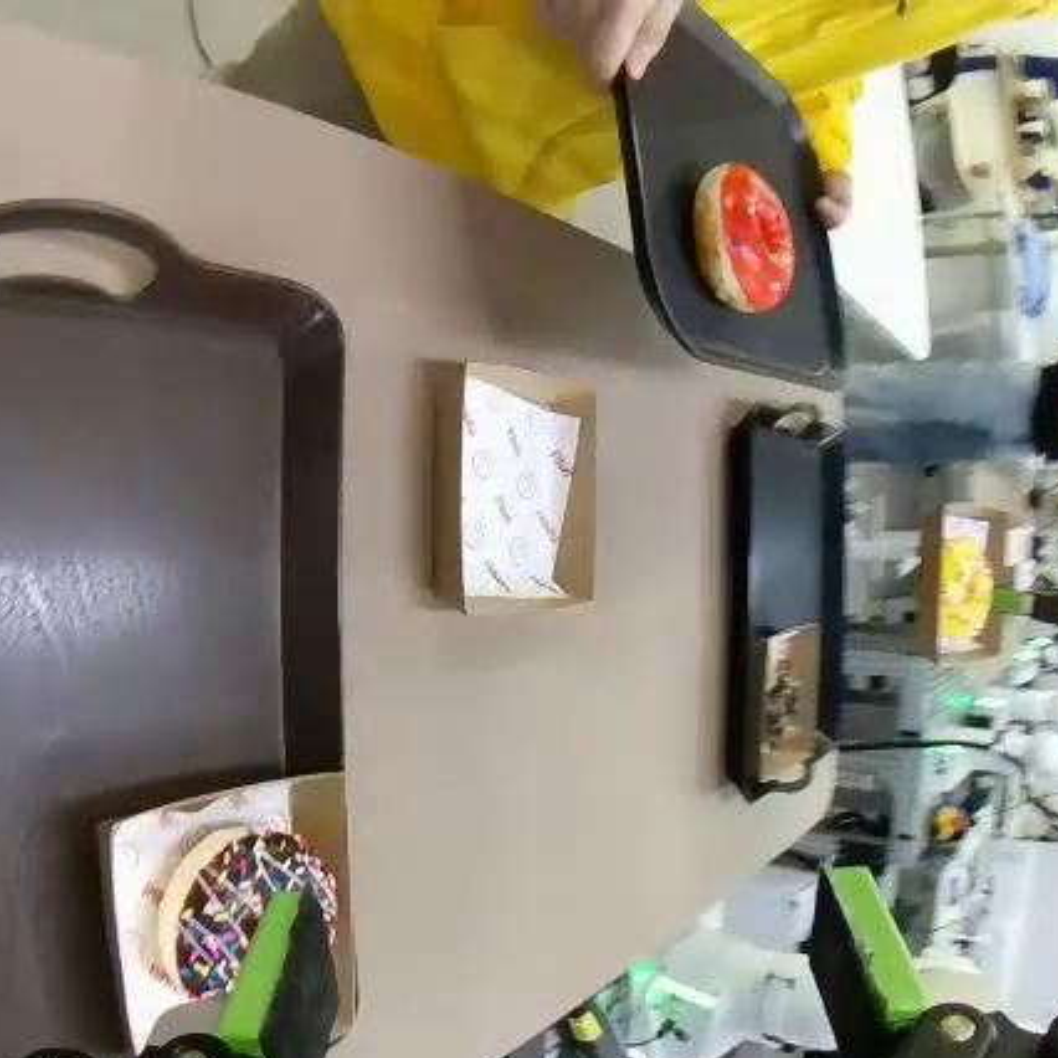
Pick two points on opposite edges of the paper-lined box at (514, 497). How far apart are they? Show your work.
True size ~ 15.3 cm
Edge pixels: (512, 613), (517, 372)
Size in the image = sqrt((517 - 512)**2 + (613 - 372)**2) = 241 px
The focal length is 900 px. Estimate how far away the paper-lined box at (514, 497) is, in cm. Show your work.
Depth = focal length * true size / size in the image = 900 * 15.3 / 241 = 57.1 cm
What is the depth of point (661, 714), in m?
0.747
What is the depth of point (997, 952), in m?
2.375
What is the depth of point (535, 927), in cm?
61.6
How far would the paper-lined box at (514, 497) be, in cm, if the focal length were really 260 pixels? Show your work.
Depth = focal length * true size / size in the image = 260 * 15.3 / 241 = 16.5 cm
